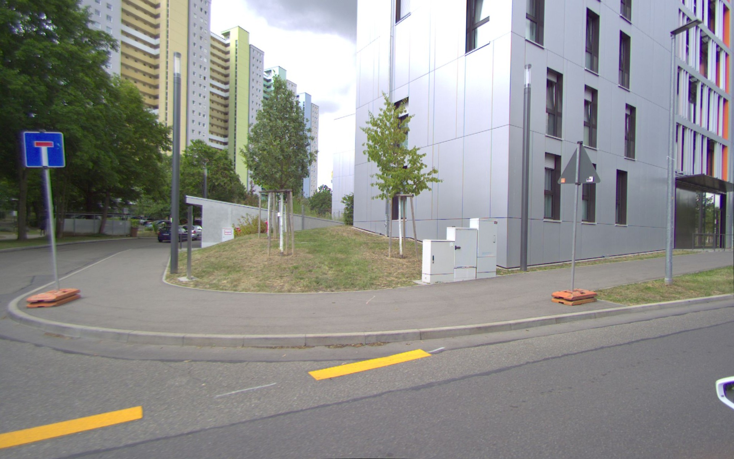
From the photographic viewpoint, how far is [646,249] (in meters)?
17.3

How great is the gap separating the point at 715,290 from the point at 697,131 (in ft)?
58.8

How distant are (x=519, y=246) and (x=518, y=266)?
575mm

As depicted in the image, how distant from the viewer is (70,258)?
1556 cm

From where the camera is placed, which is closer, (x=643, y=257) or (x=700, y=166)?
(x=643, y=257)

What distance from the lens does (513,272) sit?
10.4 m

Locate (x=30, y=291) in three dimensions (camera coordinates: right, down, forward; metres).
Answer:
(-6.77, 1.13, 7.50)

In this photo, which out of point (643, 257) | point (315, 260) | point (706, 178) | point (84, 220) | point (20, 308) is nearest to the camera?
point (20, 308)

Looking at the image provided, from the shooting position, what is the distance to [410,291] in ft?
25.6

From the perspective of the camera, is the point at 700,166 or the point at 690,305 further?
the point at 700,166

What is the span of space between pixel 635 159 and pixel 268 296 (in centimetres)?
1765

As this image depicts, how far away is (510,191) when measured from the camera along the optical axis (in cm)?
1190

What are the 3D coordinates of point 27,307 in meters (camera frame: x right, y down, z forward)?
(-5.47, 1.16, 6.02)

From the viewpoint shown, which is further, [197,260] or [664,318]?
[197,260]

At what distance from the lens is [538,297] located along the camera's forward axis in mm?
7418

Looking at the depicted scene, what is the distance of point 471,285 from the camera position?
870cm

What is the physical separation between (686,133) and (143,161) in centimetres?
4349

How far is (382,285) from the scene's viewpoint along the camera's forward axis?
866 cm

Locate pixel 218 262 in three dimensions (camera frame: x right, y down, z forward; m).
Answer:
(-4.39, 0.84, 10.91)

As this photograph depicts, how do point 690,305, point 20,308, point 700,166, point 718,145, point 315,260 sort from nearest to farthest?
point 20,308 → point 690,305 → point 315,260 → point 700,166 → point 718,145

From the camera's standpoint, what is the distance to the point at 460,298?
23.6ft

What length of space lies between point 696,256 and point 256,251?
16.5 meters

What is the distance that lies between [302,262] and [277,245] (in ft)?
5.33
